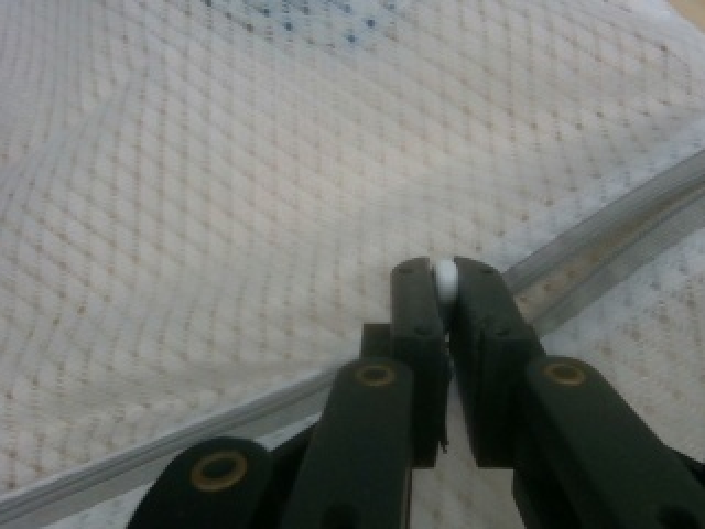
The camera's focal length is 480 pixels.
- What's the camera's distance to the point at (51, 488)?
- Approximately 10.6 cm.
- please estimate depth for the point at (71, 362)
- Roughly 13.3 cm.
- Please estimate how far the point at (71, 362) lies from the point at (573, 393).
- Close to 12.6 cm.
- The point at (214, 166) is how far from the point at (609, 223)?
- About 11.0 cm.
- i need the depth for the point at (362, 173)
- 13.9 cm or so.
